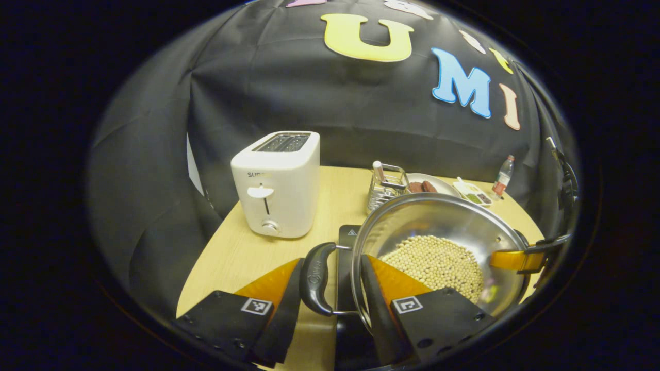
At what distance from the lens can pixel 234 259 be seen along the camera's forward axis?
0.820 ft

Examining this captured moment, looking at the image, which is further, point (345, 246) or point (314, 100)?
point (314, 100)

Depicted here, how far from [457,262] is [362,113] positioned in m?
0.545

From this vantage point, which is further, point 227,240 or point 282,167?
point 227,240

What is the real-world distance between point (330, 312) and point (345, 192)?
417 mm

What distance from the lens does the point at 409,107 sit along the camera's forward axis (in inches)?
18.82

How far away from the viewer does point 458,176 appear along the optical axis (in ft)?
2.040

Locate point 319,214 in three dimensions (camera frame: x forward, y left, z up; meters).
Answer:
(0.401, 0.024, -0.073)

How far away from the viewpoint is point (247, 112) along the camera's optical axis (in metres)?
0.479

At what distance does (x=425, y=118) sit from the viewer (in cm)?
49.4

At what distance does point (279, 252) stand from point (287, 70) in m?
0.601

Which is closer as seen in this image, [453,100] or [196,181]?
[453,100]

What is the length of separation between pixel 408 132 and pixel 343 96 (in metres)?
0.281

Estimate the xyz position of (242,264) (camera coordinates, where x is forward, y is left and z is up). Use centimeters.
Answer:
(24.6, 16.3, -16.1)

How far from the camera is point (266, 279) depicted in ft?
0.326

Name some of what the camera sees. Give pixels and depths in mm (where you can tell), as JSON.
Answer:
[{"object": "white toaster", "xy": [279, 186], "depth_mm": 241}, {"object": "steel pot", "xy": [438, 216], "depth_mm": 228}, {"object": "black side handle", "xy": [316, 278], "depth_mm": 105}, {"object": "black induction cooktop", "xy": [346, 239], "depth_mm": 264}, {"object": "wire rack", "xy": [386, 186]}]

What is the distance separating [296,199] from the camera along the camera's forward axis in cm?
26.4

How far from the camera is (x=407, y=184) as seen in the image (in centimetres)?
33.5
